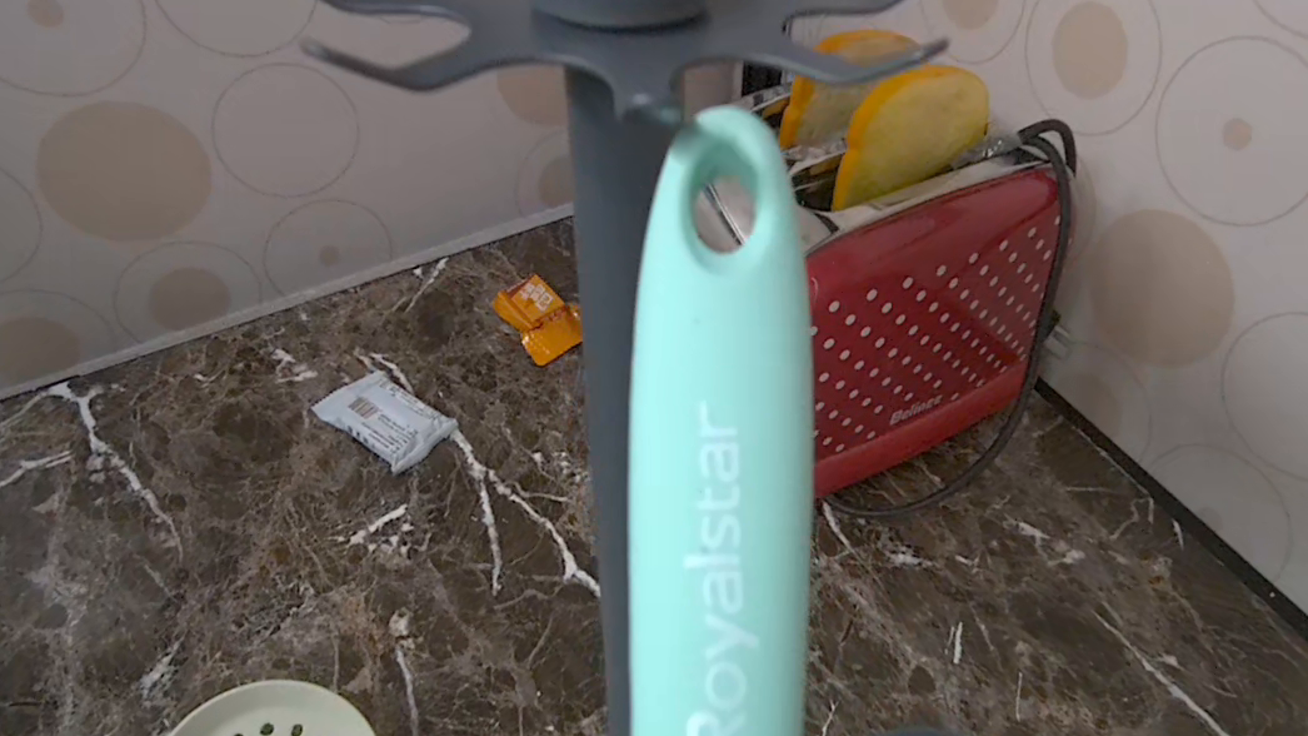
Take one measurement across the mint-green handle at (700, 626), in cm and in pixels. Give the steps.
Physical span ≈ 1.8 cm
Edge pixels: (631, 625), (805, 629)
Apparent span = √((805 - 631)² + (629 - 625)²) = 174 px
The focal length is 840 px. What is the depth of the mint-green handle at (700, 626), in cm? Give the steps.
Depth = focal length × physical span / apparent span = 840 × 1.8 / 174 = 8.7 cm
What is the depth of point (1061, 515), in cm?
56.7
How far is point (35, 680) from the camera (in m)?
0.461
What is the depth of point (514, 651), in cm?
48.3
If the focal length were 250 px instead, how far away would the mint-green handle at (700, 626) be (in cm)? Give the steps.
Depth = focal length × physical span / apparent span = 250 × 1.8 / 174 = 2.6 cm
